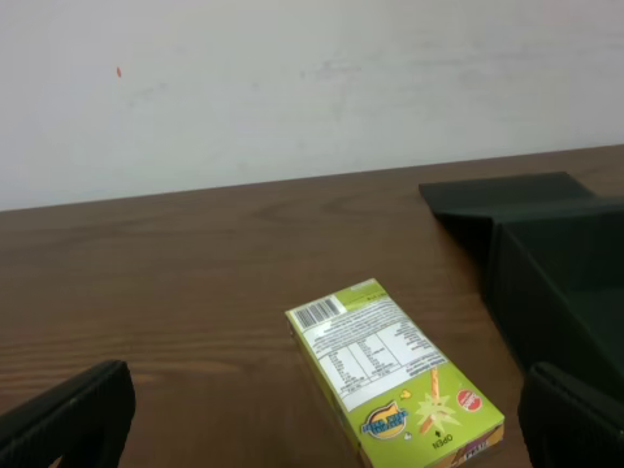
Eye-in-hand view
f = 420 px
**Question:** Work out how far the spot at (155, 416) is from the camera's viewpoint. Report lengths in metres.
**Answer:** about 0.294 meters

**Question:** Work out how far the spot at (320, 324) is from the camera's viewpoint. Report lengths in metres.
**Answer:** about 0.305 meters

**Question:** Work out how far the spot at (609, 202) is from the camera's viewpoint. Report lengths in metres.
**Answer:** about 0.326 meters

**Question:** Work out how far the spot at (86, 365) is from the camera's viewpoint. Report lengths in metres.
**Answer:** about 0.342 meters

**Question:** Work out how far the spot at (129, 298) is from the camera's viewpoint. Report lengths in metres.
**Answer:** about 0.412 meters

